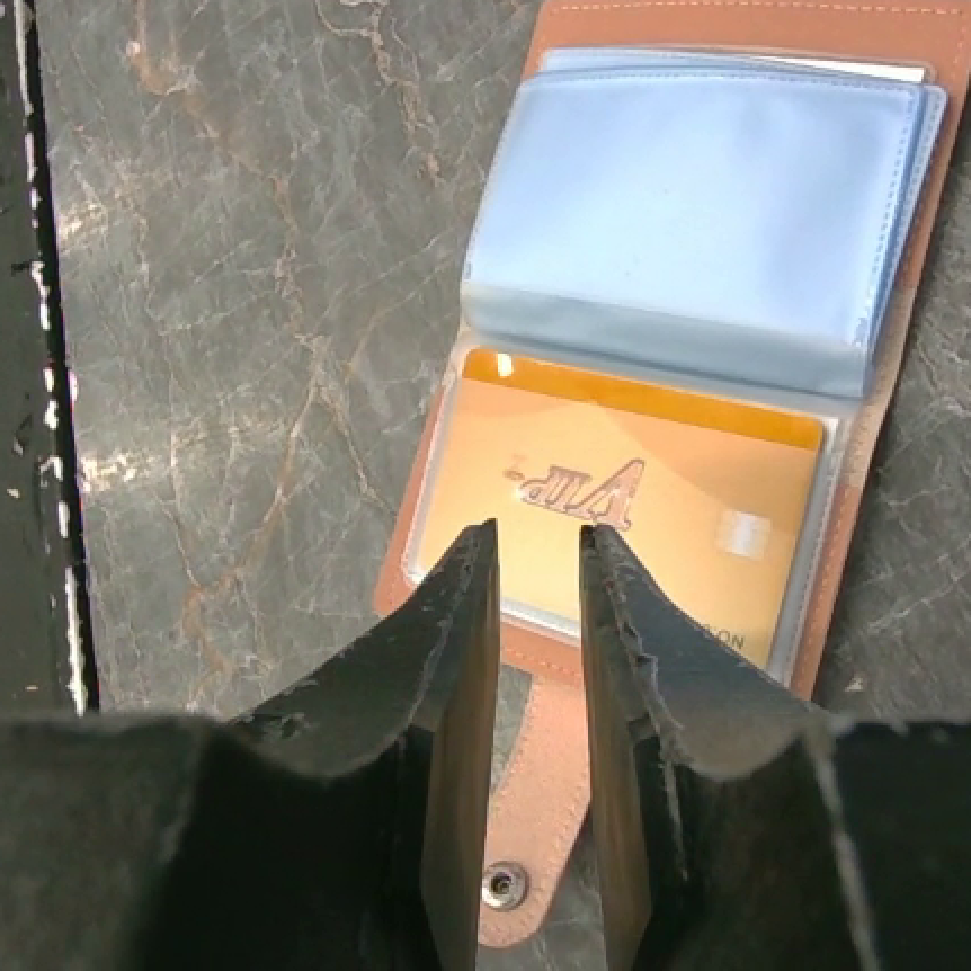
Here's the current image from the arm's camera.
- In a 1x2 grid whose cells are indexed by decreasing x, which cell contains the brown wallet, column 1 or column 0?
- column 0
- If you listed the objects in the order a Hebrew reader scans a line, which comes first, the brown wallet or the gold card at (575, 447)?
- the brown wallet
